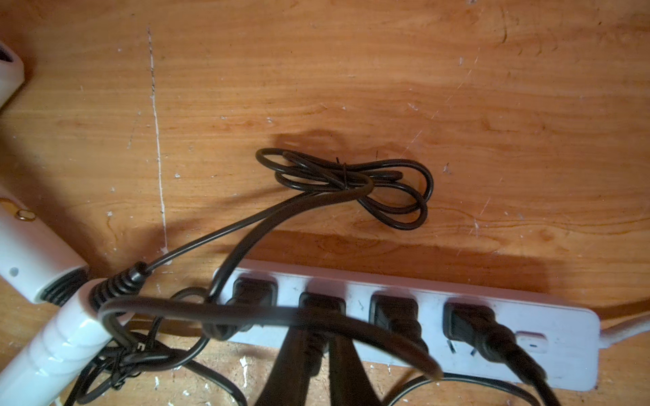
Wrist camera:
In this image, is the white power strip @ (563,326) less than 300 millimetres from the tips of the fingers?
yes
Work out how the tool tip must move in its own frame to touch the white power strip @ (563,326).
139 millimetres to the right, 31 millimetres down, 24 millimetres forward
